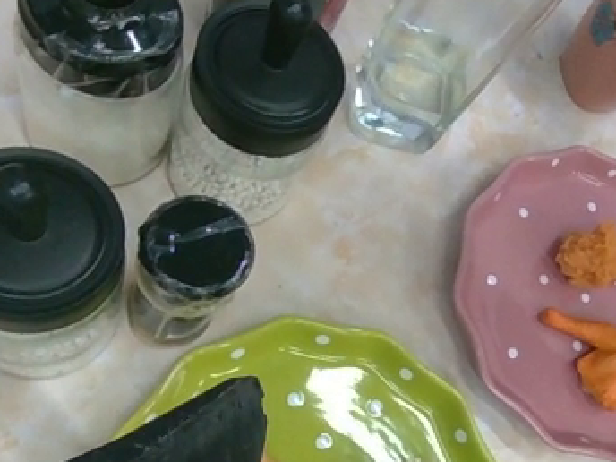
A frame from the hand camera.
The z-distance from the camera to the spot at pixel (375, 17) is 49.7 cm.
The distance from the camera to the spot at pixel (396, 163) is 46.3 cm.
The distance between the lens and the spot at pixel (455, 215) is 46.2 cm.
